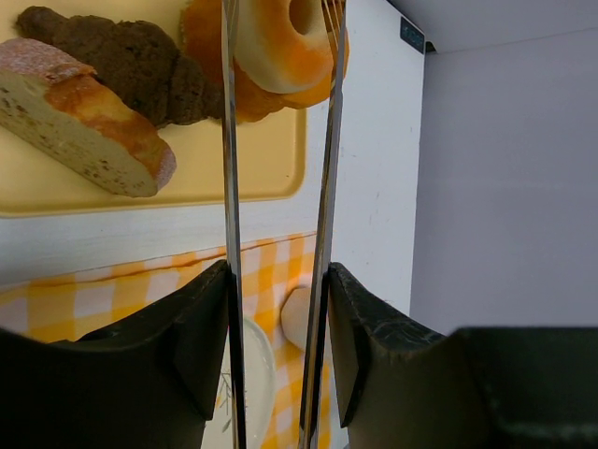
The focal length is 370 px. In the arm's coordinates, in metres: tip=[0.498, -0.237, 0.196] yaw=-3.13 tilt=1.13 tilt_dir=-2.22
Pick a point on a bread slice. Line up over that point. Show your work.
Bread slice: at (54, 105)
Spot straight below the gripper: (88, 238)
Error right in the picture ≈ -0.044 m
Error up in the picture ≈ 0.071 m
Picture right, in the arm's axes = (cos(yaw), sin(yaw)) = (cos(-3.13), sin(-3.13)) = (-1.000, -0.012)
Picture up, in the arm's axes = (-sin(yaw), cos(yaw)) = (0.012, -1.000)
Move = error right × picture right + error up × picture up = -0.044 × (-1.000, -0.012) + 0.071 × (0.012, -1.000) = (0.045, -0.070) m
Target = tip + move = (0.498, -0.237) + (0.045, -0.070) = (0.543, -0.307) m
Distance to move = √(0.045² + (-0.070)²) = 0.083 m
Lined up before moving (within 0.02 m)? 0.083 ≥ 0.02, so no
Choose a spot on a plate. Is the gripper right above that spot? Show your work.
Plate: at (38, 186)
Spot straight below the gripper: (88, 238)
Error right in the picture ≈ -0.029 m
Error up in the picture ≈ 0.035 m
Picture right, in the arm's axes = (cos(yaw), sin(yaw)) = (cos(-3.13), sin(-3.13)) = (-1.000, -0.012)
Picture up, in the arm's axes = (-sin(yaw), cos(yaw)) = (0.012, -1.000)
Move = error right × picture right + error up × picture up = -0.029 × (-1.000, -0.012) + 0.035 × (0.012, -1.000) = (0.029, -0.035) m
Target = tip + move = (0.498, -0.237) + (0.029, -0.035) = (0.527, -0.272) m
Distance to move = √(0.029² + (-0.035)²) = 0.045 m
Lined up (within 0.02 m)? 0.045 ≥ 0.02, so no
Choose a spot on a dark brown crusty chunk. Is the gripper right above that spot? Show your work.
Dark brown crusty chunk: at (135, 58)
Spot straight below the gripper: (88, 238)
Error right in the picture ≈ 0.008 m
Error up in the picture ≈ 0.111 m
Picture right, in the arm's axes = (cos(yaw), sin(yaw)) = (cos(-3.13), sin(-3.13)) = (-1.000, -0.012)
Picture up, in the arm's axes = (-sin(yaw), cos(yaw)) = (0.012, -1.000)
Move = error right × picture right + error up × picture up = 0.008 × (-1.000, -0.012) + 0.111 × (0.012, -1.000) = (-0.007, -0.111) m
Target = tip + move = (0.498, -0.237) + (-0.007, -0.111) = (0.491, -0.348) m
Distance to move = √((-0.007)² + (-0.111)²) = 0.111 m
Lined up (within 0.02 m)? 0.111 ≥ 0.02, so no
